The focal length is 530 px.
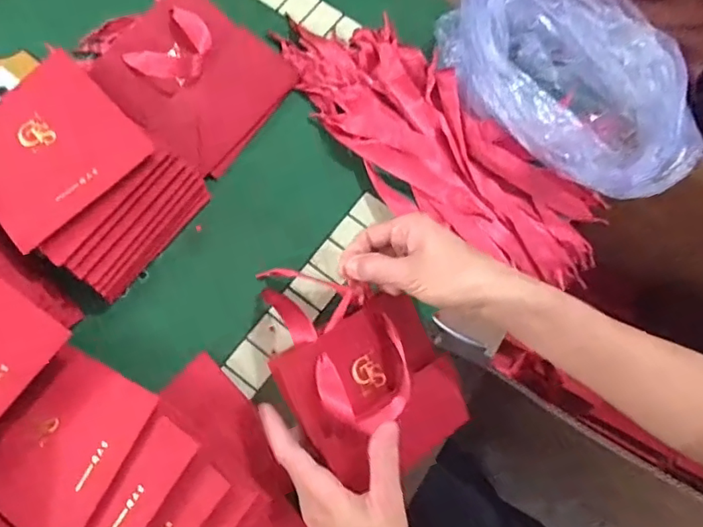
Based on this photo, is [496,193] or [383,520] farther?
[496,193]

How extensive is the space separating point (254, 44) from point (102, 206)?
22.4 centimetres

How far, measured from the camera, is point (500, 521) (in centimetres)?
52.2

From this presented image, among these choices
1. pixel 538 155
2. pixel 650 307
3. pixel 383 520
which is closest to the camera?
pixel 383 520

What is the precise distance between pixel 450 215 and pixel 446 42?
0.17 metres

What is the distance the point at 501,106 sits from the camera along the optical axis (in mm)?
502

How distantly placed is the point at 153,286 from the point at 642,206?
0.75 m

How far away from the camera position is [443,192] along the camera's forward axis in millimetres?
518

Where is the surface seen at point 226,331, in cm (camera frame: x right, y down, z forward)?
(-14.9, 8.1, 60.7)

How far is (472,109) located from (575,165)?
0.352 feet

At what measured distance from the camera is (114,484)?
38.7 centimetres

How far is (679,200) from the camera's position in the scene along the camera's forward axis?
0.82 metres

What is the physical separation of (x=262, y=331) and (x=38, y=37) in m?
0.42

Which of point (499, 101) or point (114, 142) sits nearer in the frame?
point (114, 142)

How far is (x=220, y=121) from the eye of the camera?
51.8 cm

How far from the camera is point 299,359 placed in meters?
0.39

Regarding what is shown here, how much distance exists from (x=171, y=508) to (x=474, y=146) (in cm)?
41.8

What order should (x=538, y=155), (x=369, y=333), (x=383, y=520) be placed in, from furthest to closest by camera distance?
(x=538, y=155) > (x=369, y=333) > (x=383, y=520)

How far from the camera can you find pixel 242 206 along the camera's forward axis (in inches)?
23.53

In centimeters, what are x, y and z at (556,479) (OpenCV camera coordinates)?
(33.6, 36.0, 88.5)

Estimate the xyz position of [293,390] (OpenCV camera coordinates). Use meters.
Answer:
(-0.045, 0.097, 0.390)

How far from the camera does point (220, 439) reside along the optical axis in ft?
1.39
